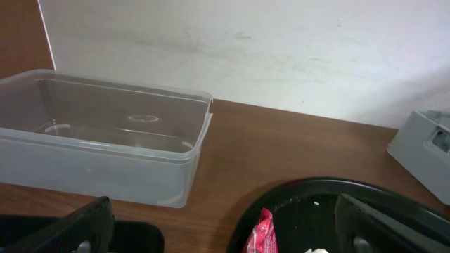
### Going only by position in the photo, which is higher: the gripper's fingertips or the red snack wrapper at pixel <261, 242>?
The gripper's fingertips.

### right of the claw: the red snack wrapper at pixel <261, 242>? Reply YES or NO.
YES.

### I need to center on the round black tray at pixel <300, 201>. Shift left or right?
right

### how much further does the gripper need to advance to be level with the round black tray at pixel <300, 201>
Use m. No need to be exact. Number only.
0.18

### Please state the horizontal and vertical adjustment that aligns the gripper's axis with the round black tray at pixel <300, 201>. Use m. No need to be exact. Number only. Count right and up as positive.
0.11, -0.17

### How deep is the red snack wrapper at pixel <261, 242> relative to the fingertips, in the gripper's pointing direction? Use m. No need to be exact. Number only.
0.09

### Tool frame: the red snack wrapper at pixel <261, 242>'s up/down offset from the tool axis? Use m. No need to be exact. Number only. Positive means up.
-0.14

